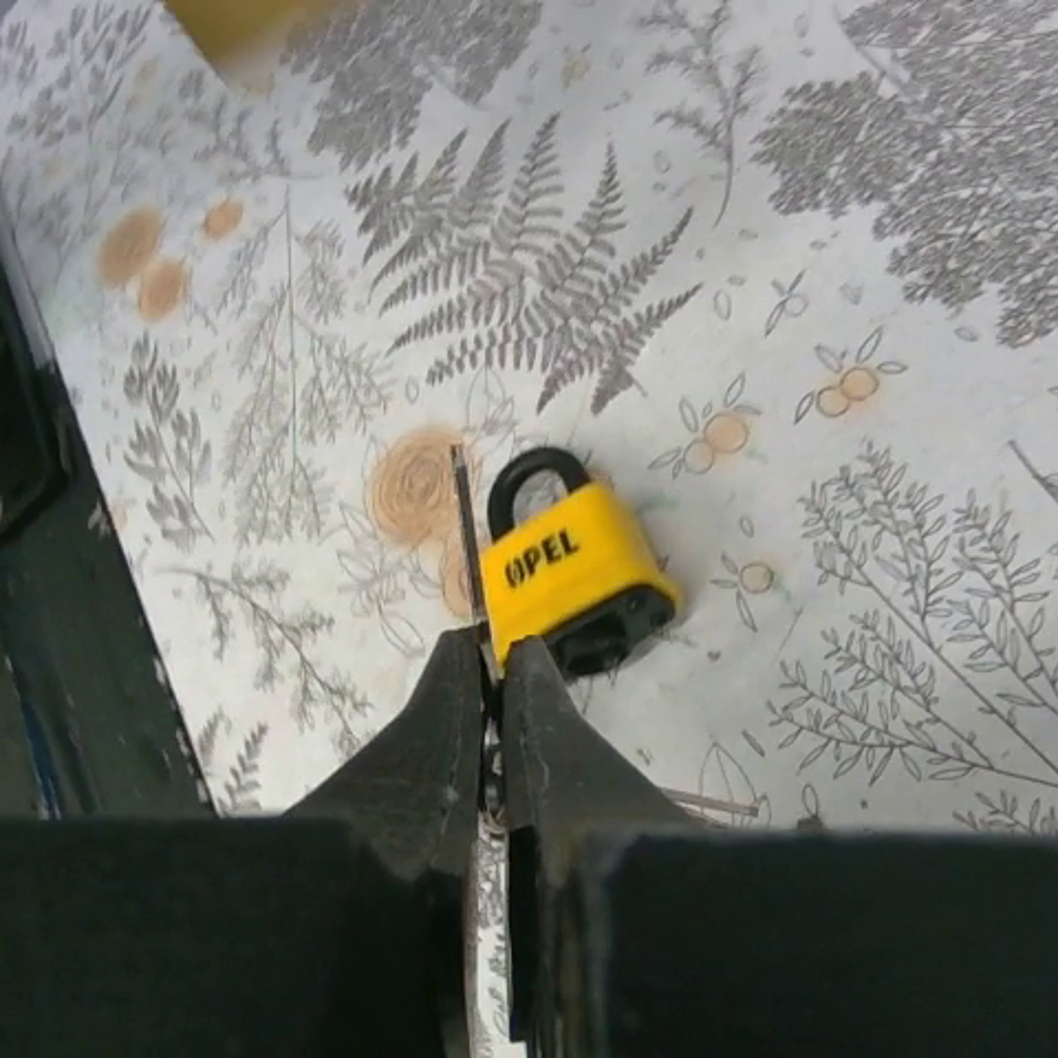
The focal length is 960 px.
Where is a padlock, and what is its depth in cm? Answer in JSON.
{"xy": [580, 594], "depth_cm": 23.6}
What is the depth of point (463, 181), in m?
0.342
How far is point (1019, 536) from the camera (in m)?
0.223
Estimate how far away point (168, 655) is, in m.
0.334
